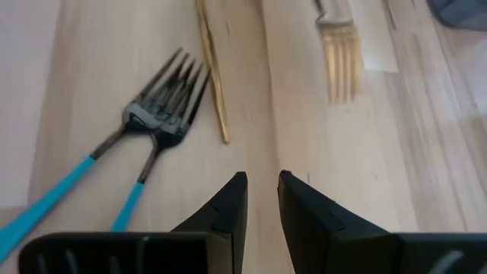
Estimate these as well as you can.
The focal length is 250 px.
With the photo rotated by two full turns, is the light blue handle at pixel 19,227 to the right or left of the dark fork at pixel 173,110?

left

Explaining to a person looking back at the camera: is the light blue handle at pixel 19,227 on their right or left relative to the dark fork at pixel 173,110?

right

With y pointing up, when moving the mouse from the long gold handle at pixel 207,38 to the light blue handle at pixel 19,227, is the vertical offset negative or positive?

negative

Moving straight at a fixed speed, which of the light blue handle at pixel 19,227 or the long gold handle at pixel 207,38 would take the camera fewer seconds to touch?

the light blue handle

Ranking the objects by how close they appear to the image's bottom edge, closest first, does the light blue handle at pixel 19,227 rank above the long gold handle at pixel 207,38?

yes

